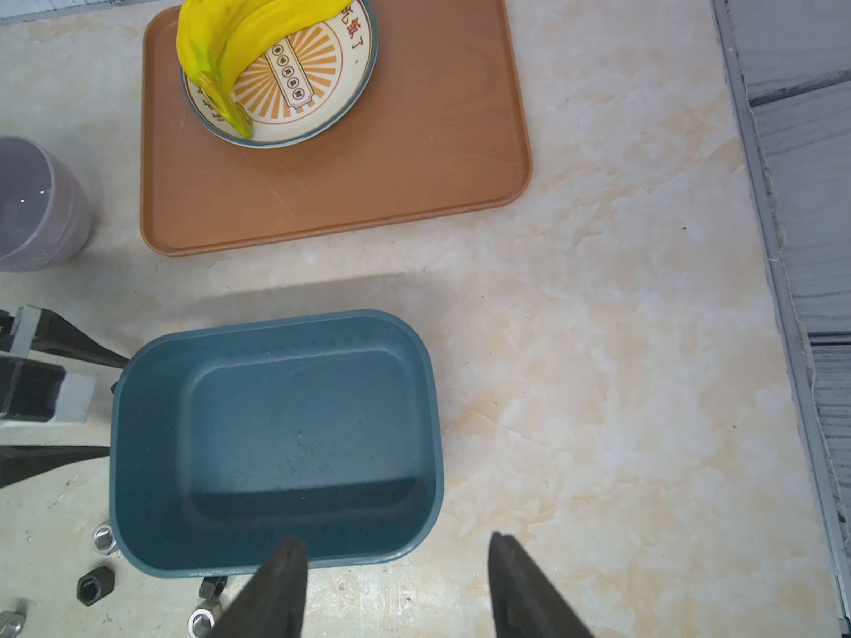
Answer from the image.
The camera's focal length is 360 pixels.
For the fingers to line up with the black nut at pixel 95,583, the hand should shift 269 millimeters to the left.
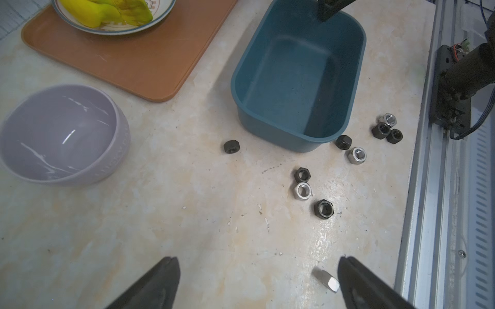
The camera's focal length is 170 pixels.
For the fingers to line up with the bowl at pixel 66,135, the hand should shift 236 millimeters to the left.
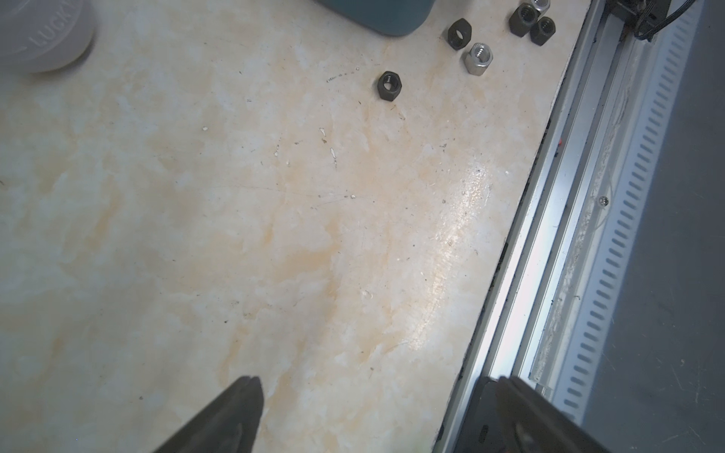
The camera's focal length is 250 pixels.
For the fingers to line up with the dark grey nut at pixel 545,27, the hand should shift 187 millimeters to the right.
